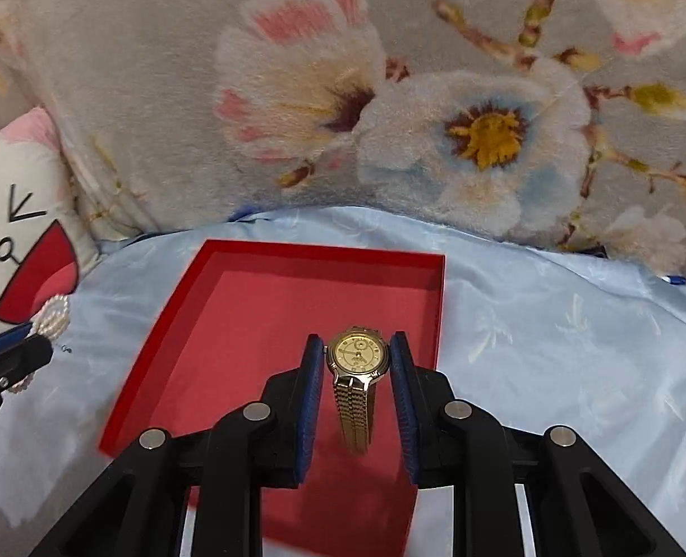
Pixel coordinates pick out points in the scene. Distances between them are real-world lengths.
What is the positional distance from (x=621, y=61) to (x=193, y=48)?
36.3cm

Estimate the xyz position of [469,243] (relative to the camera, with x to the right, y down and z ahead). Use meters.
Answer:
(0.123, -0.033, 0.321)

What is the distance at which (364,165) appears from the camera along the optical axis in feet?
1.05

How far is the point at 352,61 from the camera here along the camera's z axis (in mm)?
234

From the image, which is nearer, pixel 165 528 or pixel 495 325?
pixel 165 528

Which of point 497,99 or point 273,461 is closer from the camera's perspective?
point 273,461

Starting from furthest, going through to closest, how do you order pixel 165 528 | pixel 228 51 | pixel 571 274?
pixel 571 274 > pixel 228 51 > pixel 165 528

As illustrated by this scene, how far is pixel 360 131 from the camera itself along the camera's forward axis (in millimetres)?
289

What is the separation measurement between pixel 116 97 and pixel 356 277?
353 millimetres

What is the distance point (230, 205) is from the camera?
0.42 m

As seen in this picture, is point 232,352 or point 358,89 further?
point 232,352

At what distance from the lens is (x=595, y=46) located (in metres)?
0.16

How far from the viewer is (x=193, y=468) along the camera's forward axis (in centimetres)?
6.5

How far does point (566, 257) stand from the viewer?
309 mm

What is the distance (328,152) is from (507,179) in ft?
0.56

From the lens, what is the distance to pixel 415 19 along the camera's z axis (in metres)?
0.19

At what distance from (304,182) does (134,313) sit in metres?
0.26

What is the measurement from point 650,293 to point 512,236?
0.18 meters

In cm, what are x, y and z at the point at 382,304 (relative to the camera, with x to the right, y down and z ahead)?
(3.6, 2.4, 31.6)

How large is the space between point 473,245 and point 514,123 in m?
0.13

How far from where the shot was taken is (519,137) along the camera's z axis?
245 mm

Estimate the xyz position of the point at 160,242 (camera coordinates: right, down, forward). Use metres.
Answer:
(-0.263, -0.048, 0.446)

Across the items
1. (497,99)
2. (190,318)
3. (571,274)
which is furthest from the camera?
(190,318)
